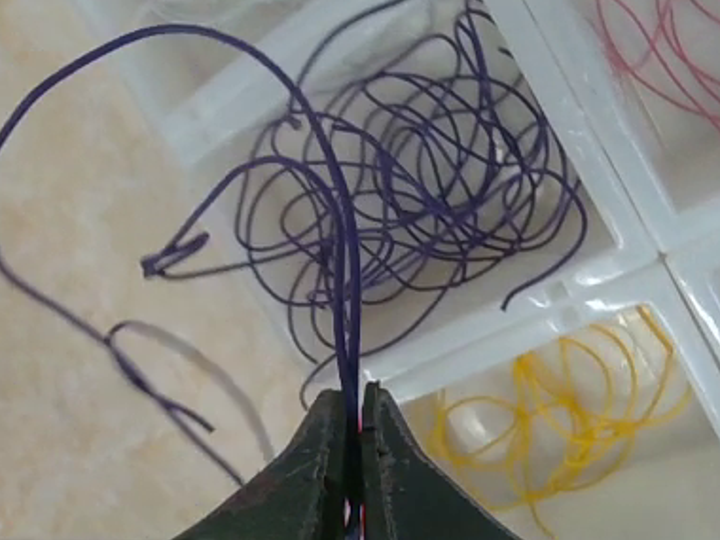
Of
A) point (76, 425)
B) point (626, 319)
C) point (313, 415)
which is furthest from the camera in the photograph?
point (76, 425)

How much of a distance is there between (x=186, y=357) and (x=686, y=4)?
0.304m

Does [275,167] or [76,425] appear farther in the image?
[76,425]

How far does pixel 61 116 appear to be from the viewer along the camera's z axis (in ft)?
1.318

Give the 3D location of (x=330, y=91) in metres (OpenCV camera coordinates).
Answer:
(-0.013, -0.077, 0.325)

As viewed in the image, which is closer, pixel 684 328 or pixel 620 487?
pixel 684 328

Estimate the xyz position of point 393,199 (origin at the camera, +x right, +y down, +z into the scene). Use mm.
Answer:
(15, -32, 340)

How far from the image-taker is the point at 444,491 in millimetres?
90

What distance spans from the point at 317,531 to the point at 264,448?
358 millimetres

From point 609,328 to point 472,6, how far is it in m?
0.148

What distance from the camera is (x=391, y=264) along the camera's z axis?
0.349 metres

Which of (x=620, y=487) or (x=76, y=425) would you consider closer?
(x=620, y=487)

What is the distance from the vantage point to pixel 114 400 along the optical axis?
0.456m

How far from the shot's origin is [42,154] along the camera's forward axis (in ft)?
1.361

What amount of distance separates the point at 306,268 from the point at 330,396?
228mm

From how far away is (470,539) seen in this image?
7.5cm

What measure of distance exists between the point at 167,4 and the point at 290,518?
314 millimetres

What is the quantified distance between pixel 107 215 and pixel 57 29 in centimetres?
9.8

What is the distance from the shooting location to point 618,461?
1.118ft

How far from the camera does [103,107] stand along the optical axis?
39.1 cm

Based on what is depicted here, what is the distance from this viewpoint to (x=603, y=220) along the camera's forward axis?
24.3 centimetres

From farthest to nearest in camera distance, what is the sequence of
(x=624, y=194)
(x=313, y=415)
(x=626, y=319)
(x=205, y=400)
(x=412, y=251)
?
(x=205, y=400), (x=412, y=251), (x=626, y=319), (x=624, y=194), (x=313, y=415)

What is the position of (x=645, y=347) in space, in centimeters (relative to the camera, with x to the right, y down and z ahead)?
(12.5, 3.4, 32.2)
